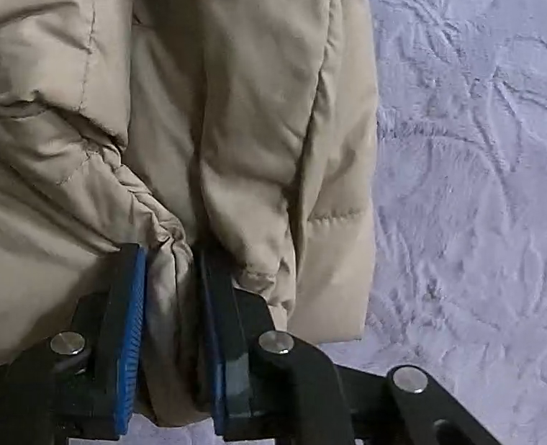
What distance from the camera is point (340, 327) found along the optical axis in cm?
12.8

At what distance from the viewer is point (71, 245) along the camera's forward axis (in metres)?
0.11

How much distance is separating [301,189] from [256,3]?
0.04 m

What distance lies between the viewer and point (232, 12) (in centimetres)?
9.3

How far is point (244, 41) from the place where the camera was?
0.09 metres

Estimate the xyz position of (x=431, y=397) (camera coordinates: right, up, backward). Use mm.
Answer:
(31, -33, -74)

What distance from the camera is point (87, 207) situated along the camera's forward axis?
0.341 feet

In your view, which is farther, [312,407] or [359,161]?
[359,161]

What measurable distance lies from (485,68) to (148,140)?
12.4cm

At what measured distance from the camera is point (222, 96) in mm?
100

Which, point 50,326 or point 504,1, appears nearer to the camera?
point 50,326

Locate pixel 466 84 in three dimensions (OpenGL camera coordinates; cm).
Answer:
(7.3, 4.6, -14.6)

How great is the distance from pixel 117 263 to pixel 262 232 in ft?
0.12

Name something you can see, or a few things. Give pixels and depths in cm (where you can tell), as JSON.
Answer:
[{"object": "padded beige jacket", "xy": [68, 3], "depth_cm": 9.2}, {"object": "lavender bed cover", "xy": [543, 17]}]

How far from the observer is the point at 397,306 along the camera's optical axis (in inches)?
5.79

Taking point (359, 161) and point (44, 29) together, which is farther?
point (359, 161)

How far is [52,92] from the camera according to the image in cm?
9.1
